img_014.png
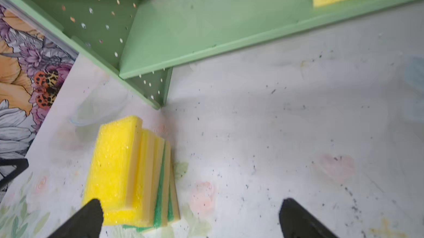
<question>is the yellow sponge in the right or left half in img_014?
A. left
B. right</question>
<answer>A. left</answer>
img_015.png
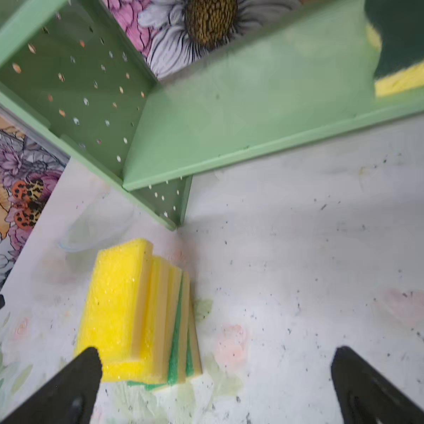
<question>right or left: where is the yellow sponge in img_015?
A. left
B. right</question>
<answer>A. left</answer>
